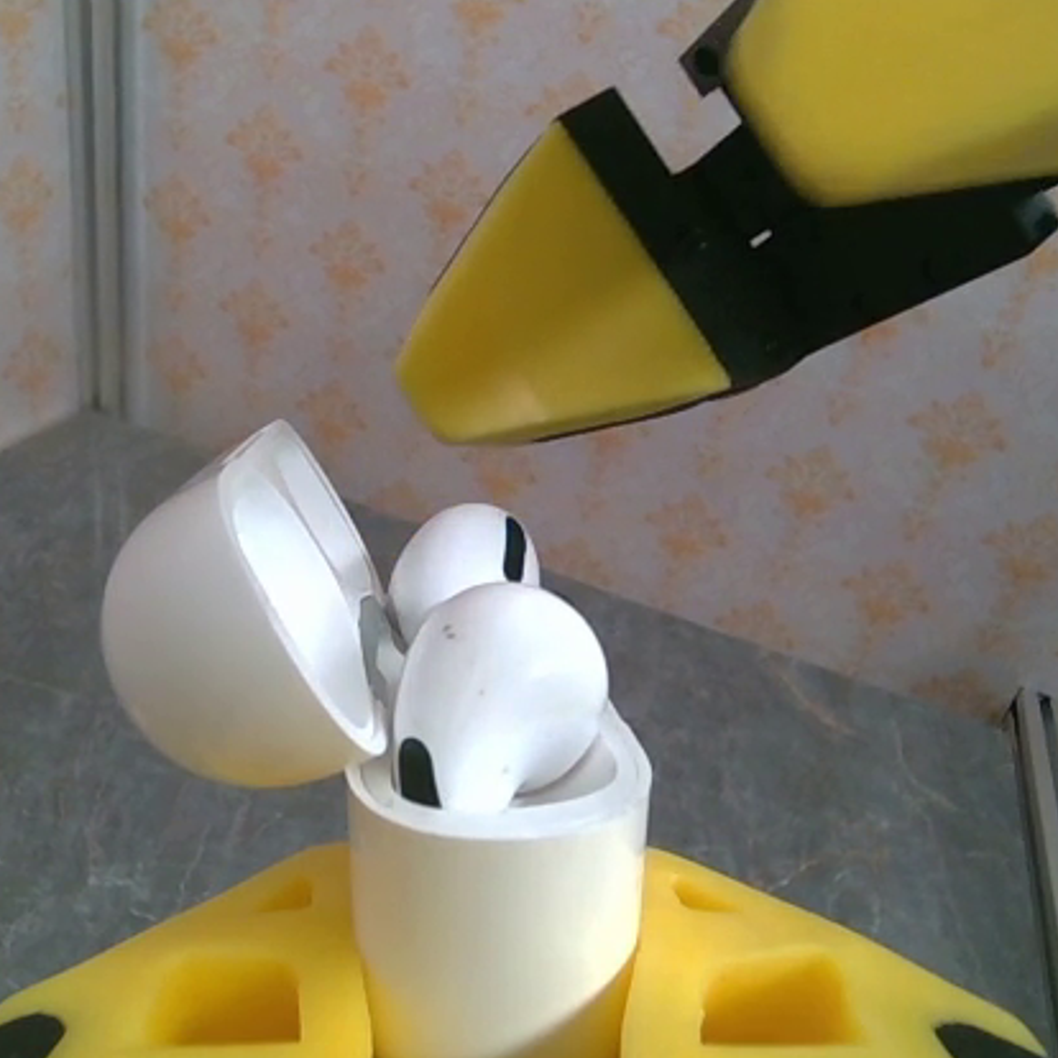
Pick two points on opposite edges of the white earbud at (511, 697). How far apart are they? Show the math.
Actual size ≈ 1.4 cm
Edges: (397, 697), (606, 697)
Size in pixels = 606 − 397 = 209 px
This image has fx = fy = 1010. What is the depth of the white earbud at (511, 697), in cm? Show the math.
Distance = focal length × actual size / size in pixels = 1010 × 1.4 / 209 = 6.8 cm
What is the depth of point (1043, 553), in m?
0.630
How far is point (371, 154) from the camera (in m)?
0.672
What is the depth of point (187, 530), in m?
0.061
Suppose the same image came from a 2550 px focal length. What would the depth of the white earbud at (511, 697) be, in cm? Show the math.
Distance = focal length × actual size / size in pixels = 2550 × 1.4 / 209 = 17.1 cm
